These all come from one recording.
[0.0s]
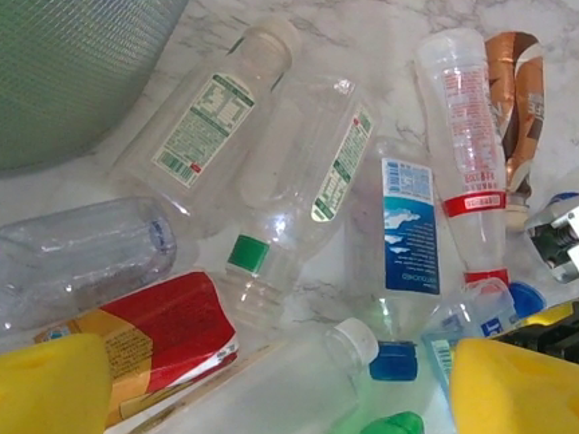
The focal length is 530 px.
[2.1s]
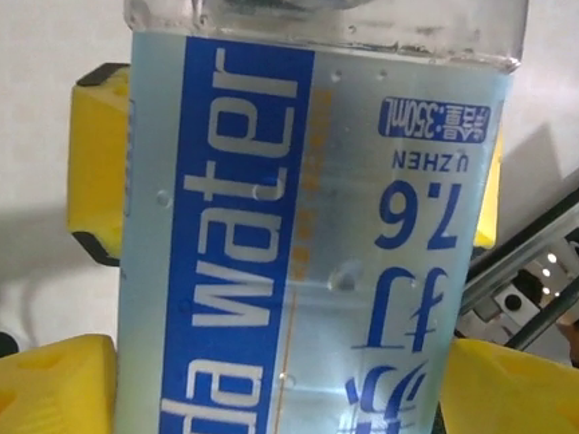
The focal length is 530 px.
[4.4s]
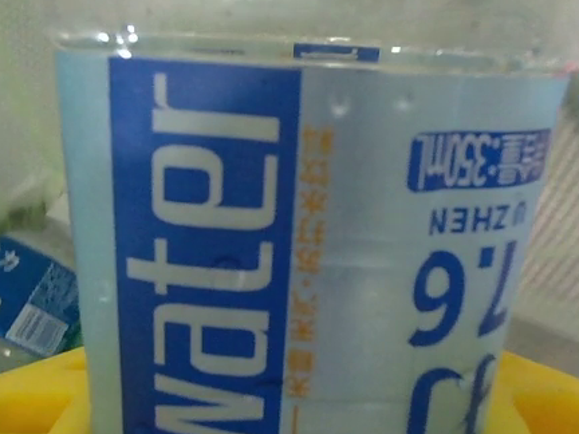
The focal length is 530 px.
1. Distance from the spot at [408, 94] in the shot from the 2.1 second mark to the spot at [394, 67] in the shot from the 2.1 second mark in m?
0.004 metres.
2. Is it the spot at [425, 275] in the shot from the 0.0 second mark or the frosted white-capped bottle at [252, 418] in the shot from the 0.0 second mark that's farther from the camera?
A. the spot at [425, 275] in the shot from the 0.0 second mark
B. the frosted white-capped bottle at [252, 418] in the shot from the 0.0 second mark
A
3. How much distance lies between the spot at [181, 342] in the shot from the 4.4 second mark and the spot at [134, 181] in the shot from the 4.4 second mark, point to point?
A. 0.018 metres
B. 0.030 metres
A
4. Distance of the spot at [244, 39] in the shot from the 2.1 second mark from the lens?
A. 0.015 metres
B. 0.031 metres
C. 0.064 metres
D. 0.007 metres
C
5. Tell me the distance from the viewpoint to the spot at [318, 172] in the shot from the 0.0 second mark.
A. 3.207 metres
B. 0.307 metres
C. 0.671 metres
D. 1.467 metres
B
